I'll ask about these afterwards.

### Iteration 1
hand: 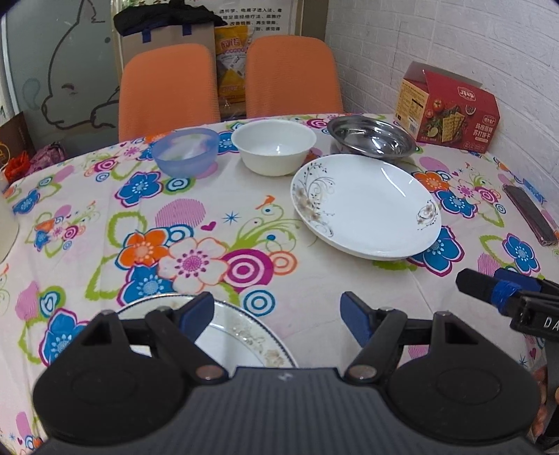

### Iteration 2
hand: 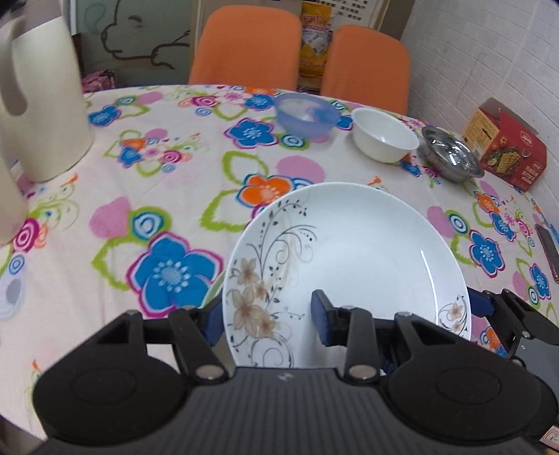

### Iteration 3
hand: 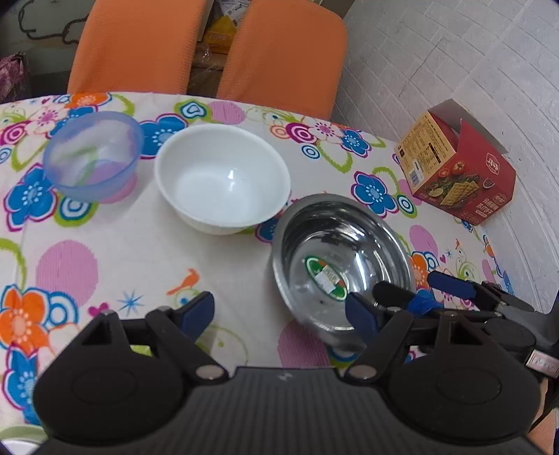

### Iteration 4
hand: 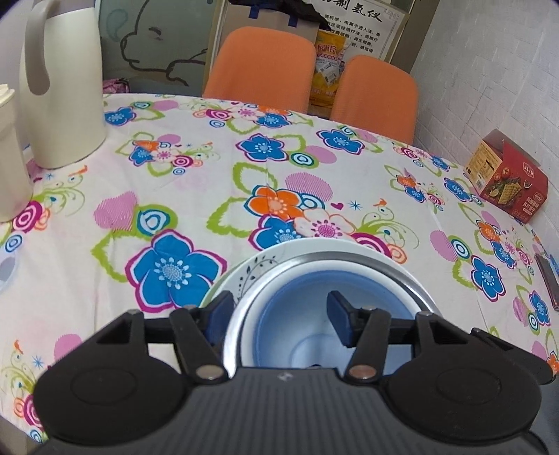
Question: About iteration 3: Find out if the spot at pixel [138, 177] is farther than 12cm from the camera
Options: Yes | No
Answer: Yes

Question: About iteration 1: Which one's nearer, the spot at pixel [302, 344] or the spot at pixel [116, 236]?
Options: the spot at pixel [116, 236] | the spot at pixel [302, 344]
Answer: the spot at pixel [302, 344]

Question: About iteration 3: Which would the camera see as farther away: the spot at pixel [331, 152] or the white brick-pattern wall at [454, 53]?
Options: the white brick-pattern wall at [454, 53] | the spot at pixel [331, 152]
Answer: the white brick-pattern wall at [454, 53]

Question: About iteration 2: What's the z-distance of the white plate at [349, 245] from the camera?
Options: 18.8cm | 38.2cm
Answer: 18.8cm

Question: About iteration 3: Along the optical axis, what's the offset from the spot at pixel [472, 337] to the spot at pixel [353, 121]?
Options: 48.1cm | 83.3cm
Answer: 83.3cm

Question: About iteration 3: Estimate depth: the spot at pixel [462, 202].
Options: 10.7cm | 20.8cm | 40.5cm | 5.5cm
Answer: 40.5cm

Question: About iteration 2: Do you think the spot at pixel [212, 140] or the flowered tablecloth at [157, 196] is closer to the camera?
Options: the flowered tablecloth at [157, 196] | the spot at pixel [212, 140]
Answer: the flowered tablecloth at [157, 196]

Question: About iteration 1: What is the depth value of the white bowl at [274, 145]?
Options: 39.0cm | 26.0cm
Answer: 39.0cm

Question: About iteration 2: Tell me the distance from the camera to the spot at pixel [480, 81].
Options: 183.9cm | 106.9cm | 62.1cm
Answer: 62.1cm

